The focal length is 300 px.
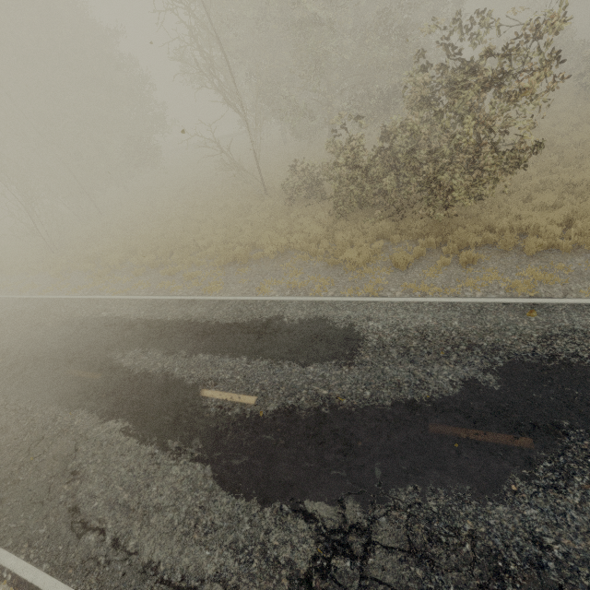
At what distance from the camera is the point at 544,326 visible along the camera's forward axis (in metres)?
6.30

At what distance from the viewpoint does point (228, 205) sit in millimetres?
17469

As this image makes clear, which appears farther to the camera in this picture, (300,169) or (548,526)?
(300,169)

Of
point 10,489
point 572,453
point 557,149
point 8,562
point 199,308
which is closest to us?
point 572,453

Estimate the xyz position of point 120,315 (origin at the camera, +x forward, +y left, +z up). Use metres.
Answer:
(10.80, 6.40, -0.76)

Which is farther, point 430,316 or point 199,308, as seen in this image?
point 199,308

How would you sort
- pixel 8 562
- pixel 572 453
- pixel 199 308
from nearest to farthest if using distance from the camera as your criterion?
pixel 572 453
pixel 8 562
pixel 199 308

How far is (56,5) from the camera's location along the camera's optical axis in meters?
21.2

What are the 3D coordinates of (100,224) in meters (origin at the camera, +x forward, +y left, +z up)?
(21.38, 14.06, 5.11)

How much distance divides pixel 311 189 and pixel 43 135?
2073cm

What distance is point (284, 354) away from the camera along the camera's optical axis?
24.2 feet

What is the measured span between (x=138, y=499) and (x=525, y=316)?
8.83 metres

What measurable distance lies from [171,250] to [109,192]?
66.8 feet

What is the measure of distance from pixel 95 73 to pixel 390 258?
2691cm

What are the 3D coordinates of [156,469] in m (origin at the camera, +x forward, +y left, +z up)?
(5.83, 2.74, -3.45)

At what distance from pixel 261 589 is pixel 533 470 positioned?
4303 millimetres

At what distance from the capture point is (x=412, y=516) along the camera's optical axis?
4.32 m

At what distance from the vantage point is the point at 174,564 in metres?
4.60

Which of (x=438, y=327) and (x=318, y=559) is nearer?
(x=318, y=559)

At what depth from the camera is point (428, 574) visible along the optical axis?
3842 mm

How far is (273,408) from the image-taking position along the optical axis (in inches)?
245

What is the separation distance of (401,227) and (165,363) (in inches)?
353

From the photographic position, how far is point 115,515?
17.6 feet
